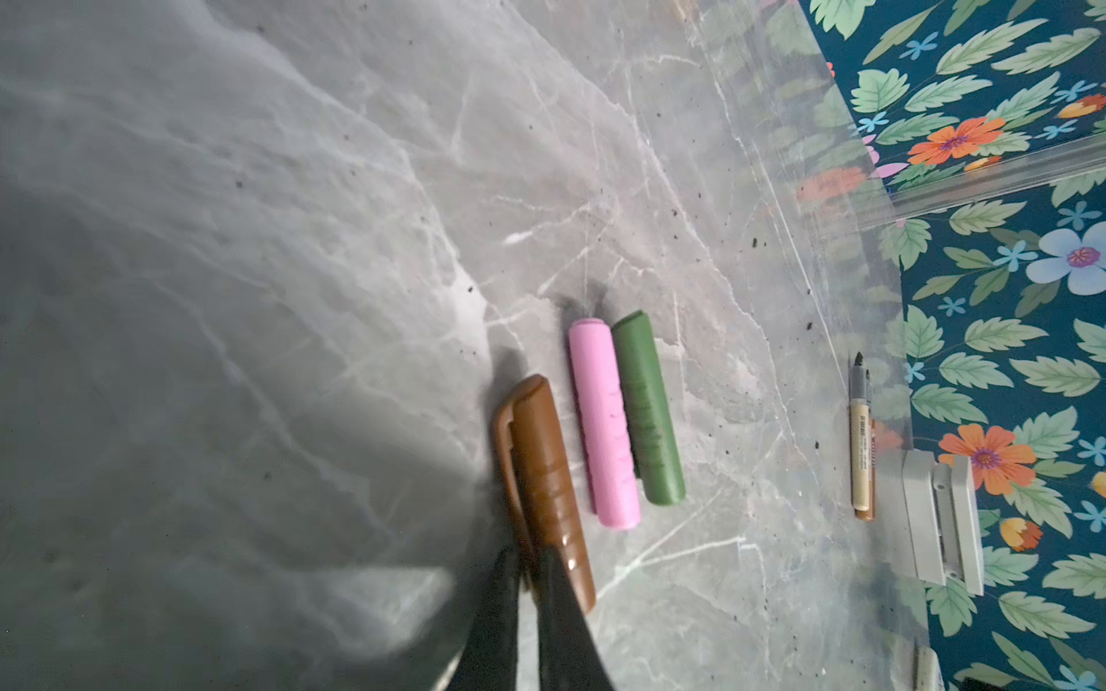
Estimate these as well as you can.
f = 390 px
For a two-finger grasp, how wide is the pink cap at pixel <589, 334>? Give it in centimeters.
Somewhere near 1.3 cm.
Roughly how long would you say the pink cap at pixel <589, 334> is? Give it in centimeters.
Around 5.8 cm long.
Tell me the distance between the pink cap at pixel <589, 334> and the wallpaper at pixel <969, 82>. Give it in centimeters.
roughly 63.6 cm
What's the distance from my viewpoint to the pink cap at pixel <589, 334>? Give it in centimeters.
11.1 cm from the camera.
